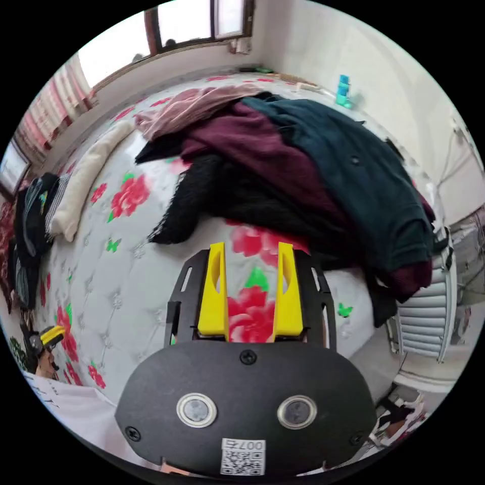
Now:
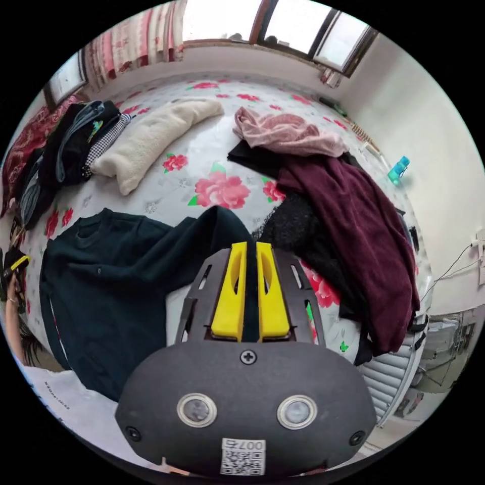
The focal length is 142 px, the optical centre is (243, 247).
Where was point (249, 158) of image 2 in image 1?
[153, 151]
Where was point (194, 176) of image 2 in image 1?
[111, 195]
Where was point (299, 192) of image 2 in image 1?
[204, 151]
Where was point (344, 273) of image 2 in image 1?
[297, 210]
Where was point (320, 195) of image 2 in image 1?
[223, 139]
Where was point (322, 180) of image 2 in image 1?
[224, 124]
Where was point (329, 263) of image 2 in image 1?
[266, 206]
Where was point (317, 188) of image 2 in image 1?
[218, 135]
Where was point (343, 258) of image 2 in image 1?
[286, 191]
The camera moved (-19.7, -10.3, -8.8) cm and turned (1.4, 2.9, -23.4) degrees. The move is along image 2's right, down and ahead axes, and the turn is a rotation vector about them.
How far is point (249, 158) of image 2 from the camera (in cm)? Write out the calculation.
Same point in image 1: (153, 151)
Lens distortion: too large to triangulate
Depth ≈ 44.5 cm
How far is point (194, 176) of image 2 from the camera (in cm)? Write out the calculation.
Same point in image 1: (111, 195)
Lens distortion: too large to triangulate
Depth ≈ 40.4 cm
